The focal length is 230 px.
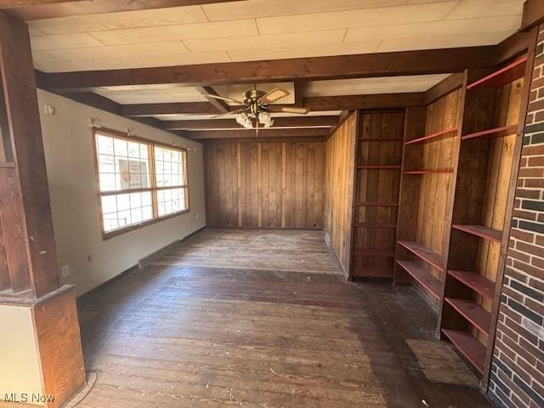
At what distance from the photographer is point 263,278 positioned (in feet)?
11.5

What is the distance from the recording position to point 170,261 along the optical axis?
4203 millimetres

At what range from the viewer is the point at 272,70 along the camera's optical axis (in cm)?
204

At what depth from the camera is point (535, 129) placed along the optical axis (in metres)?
1.35

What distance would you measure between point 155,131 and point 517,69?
15.8 feet

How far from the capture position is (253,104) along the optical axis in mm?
2549

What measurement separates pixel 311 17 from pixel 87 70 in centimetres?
222

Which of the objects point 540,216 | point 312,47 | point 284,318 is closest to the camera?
point 540,216

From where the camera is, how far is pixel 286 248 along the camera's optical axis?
4.98m

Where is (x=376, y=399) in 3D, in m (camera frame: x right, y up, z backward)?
(0.72, -1.35, -1.61)

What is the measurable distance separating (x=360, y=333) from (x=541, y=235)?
1600 mm

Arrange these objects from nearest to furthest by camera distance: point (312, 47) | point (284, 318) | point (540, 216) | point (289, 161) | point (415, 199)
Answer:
point (540, 216) → point (312, 47) → point (284, 318) → point (415, 199) → point (289, 161)

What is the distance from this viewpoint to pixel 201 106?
3.35 meters

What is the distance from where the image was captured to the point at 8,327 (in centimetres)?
146

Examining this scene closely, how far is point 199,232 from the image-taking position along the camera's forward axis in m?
6.33

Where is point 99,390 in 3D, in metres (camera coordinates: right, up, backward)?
(-1.25, -1.35, -1.69)

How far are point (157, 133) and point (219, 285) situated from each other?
3140 millimetres

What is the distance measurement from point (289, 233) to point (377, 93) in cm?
409

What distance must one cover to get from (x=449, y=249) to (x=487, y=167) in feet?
2.49

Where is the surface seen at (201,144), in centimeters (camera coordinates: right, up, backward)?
(-199, 168, -654)

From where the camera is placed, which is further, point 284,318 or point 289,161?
point 289,161

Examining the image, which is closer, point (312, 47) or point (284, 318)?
point (312, 47)

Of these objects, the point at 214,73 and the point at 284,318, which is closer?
the point at 214,73
